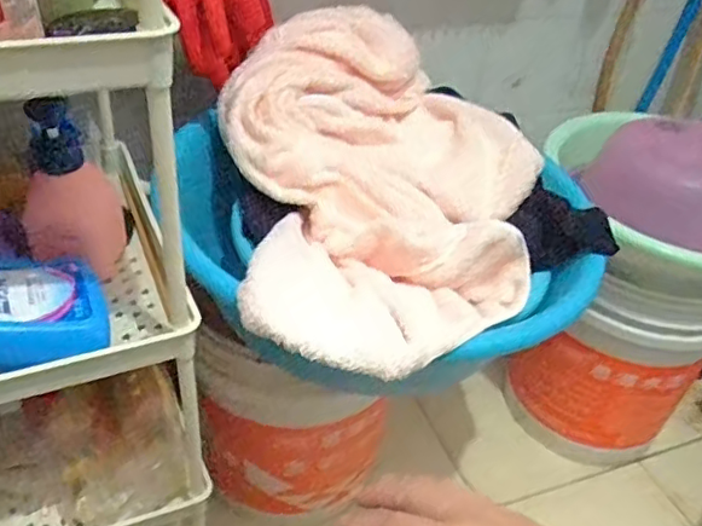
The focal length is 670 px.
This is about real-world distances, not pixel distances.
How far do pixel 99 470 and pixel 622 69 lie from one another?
93.7cm

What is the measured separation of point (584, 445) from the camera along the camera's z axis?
3.610ft

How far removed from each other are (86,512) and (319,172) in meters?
0.402

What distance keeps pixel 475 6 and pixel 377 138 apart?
38.0 cm

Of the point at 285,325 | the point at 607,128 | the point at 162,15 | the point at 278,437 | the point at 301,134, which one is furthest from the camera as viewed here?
the point at 607,128

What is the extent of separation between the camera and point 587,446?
1109 mm

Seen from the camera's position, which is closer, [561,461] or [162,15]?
[162,15]

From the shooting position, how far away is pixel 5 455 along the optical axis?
66.8 cm

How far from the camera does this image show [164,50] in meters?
0.383

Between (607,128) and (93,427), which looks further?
(607,128)

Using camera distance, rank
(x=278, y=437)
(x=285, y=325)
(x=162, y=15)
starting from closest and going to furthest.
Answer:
(x=162, y=15)
(x=285, y=325)
(x=278, y=437)

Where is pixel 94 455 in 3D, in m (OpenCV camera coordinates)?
(-0.255, 0.191, 0.665)

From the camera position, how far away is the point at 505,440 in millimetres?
1129

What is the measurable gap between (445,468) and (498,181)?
1.790ft

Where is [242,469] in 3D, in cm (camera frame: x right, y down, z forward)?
(-14.4, 27.3, 88.7)

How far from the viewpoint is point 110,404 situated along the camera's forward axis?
2.313ft

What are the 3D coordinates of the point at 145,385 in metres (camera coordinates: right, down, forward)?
(-0.221, 0.131, 0.720)

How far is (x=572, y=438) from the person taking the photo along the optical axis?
1.099m

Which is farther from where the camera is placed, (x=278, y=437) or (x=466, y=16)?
(x=466, y=16)

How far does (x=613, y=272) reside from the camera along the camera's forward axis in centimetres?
87.4

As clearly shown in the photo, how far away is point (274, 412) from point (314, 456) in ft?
0.290

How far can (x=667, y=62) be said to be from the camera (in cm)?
111.4

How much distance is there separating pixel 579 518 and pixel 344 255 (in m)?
0.704
